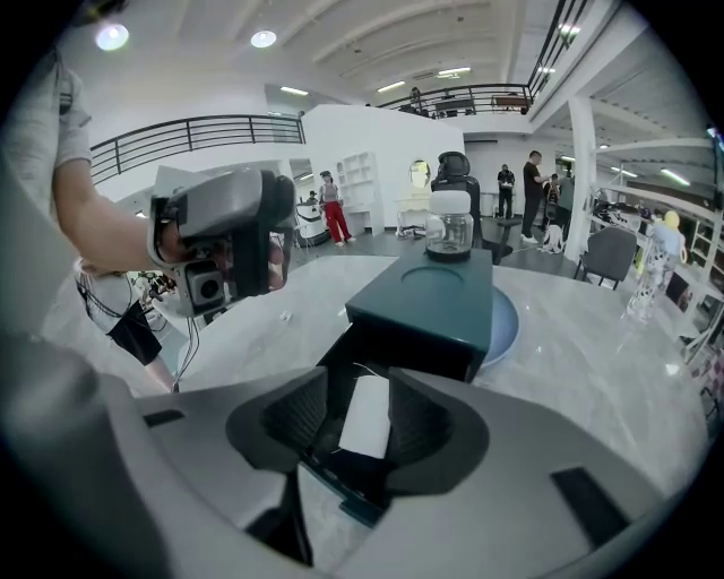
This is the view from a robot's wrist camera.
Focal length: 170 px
What's the camera's distance to the box near (436, 300)?
Roughly 6.8in.

Any idea how far the surface at (261, 322) is from the box near (436, 300)?
It's about 15.0in.

Now determine: the surface at (379, 206) or the surface at (436, 257), which is farther from the camera?
The surface at (379, 206) is more distant.

Of the surface at (481, 312) and the surface at (273, 147), which one is farther from the camera?
the surface at (273, 147)

Find the depth of the surface at (311, 240).
Roughly 154.2in.

The surface at (261, 322) is how far from the camera?
I'd say 14.5in.

Estimate depth: the surface at (281, 327).
Estimated at 13.6in.

